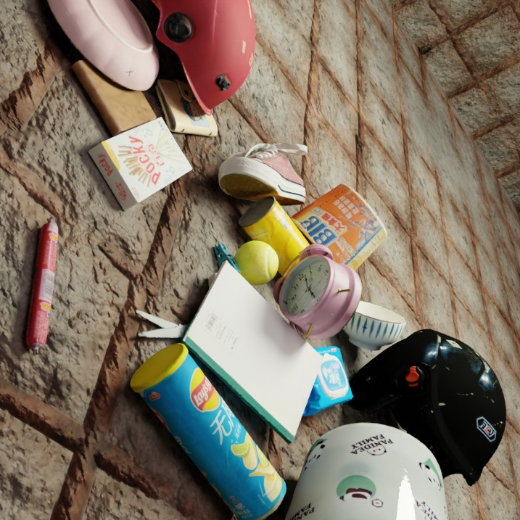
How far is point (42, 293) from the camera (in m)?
0.65
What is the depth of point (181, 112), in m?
1.00
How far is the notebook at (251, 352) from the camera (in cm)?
87.5
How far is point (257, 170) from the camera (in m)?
1.01
